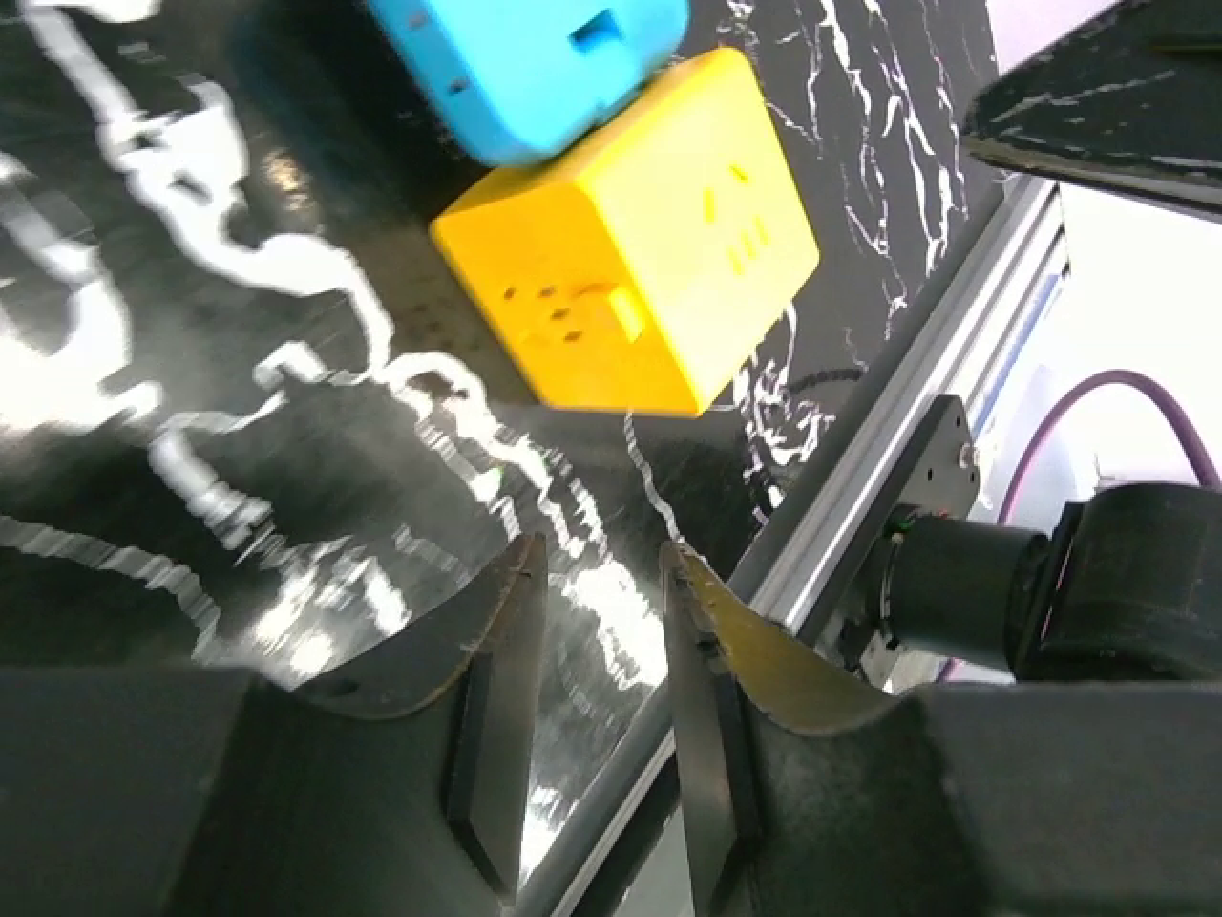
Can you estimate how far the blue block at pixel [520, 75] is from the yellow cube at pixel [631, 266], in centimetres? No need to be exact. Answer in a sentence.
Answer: From the yellow cube at pixel [631, 266] to the blue block at pixel [520, 75] it is 4 cm.
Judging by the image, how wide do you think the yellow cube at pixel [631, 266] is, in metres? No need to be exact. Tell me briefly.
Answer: The yellow cube at pixel [631, 266] is roughly 0.08 m across.
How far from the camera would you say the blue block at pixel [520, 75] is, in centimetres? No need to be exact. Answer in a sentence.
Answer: The depth of the blue block at pixel [520, 75] is 14 cm.
